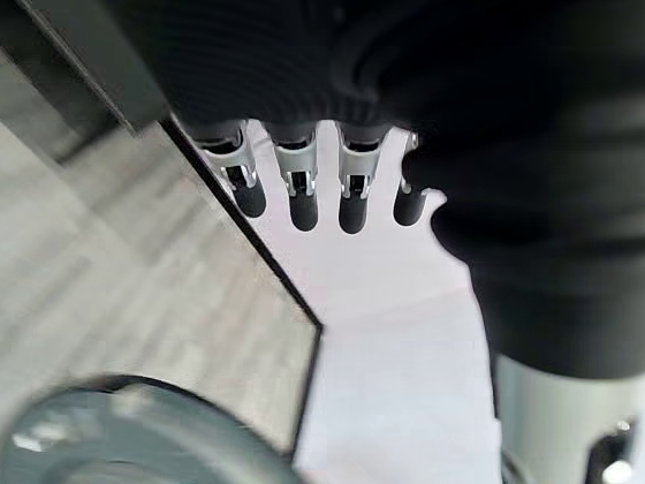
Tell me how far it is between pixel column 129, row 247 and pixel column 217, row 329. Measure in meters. 0.337 meters or so.
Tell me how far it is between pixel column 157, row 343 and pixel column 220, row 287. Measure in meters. 0.282 meters or so.
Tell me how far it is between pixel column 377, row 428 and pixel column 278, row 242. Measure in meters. 0.679 meters or so.
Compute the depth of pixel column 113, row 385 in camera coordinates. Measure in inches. It's roughly 11.6 inches from the lens.
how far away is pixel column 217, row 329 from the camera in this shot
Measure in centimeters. Close to 106.0 centimeters.
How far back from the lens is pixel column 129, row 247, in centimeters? It's 88.4 centimeters away.
